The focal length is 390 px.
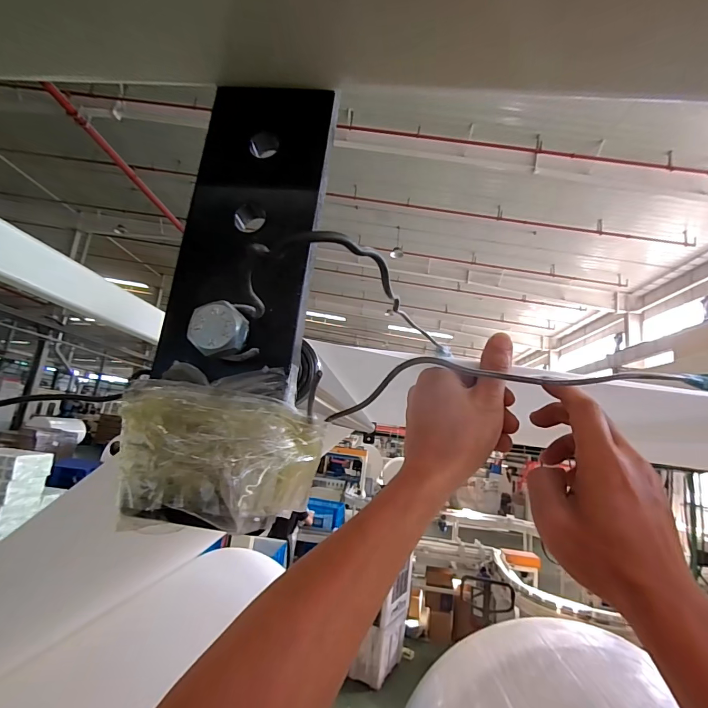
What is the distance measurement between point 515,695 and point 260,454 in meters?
1.997

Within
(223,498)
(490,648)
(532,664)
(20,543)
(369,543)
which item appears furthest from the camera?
(490,648)

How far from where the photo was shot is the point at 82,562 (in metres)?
1.244

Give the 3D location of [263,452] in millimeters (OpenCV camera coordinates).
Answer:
(-40, 44, 174)

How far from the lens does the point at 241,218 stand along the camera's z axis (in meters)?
0.213

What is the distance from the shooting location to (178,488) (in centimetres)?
17.2

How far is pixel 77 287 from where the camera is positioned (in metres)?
1.079

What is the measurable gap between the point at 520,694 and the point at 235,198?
2059 mm

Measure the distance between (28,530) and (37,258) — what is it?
719mm

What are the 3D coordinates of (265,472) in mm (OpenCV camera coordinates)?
(-39, 52, 172)

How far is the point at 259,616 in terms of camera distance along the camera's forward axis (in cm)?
20.9

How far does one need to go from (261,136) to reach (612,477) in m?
0.285

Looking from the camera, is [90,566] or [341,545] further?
[90,566]

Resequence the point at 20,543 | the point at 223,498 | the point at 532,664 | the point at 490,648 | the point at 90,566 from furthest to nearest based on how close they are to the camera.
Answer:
the point at 490,648
the point at 532,664
the point at 90,566
the point at 20,543
the point at 223,498

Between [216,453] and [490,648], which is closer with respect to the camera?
[216,453]

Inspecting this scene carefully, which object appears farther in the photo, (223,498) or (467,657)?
(467,657)

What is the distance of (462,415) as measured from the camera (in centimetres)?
27.1

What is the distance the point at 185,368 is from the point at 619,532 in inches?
10.01

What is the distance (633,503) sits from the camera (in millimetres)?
226

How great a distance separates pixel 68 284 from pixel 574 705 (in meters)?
2.101

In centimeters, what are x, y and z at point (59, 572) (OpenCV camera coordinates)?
(-87.6, 64.9, 116.5)

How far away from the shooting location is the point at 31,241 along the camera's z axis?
2.923ft

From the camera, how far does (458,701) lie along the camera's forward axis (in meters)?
1.726
